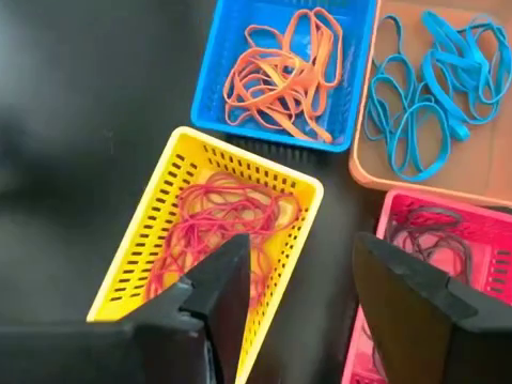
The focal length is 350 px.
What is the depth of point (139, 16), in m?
0.325
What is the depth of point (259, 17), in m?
0.311
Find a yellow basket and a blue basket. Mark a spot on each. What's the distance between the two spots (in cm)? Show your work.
Yellow basket: at (197, 155), depth: about 27.8 cm
Blue basket: at (352, 16), depth: about 29.8 cm
Difference in the image plane: about 17.8 cm
Depth difference = 29.8 - 27.8 = 2.0 cm
Straight-line distance = sqrt(difference in the image plane^2 + depth difference^2) = sqrt(17.8^2 + 2.0^2) = 17.9 cm
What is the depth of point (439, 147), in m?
0.284
